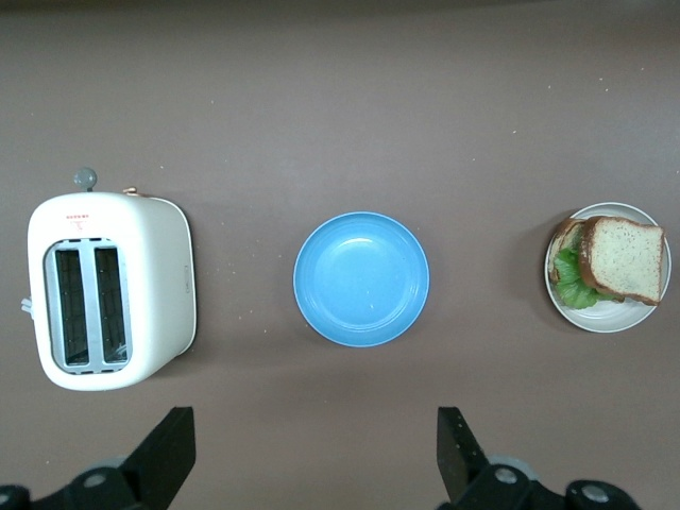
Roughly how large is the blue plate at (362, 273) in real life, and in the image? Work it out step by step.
Real span ≈ 19.8 cm
Edges: (313, 327), (409, 232)
Span in the image = √((409 - 313)² + (327 - 232)²) = 135 px
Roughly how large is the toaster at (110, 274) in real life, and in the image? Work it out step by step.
Real span ≈ 21.5 cm
Edges: (106, 192), (117, 386)
Span in the image = √((117 - 106)² + (386 - 192)²) = 194 px
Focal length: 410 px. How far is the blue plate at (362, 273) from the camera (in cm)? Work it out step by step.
Distance from the camera = focal length × real span / span in the image = 410 × 19.8 / 135 = 60.1 cm
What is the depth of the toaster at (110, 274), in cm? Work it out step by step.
Distance from the camera = focal length × real span / span in the image = 410 × 21.5 / 194 = 45.4 cm
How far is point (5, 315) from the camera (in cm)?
60.3
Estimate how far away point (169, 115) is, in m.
0.596
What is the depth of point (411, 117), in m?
0.614
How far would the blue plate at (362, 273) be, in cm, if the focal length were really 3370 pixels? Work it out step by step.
Distance from the camera = focal length × real span / span in the image = 3370 × 19.8 / 135 = 494.3 cm
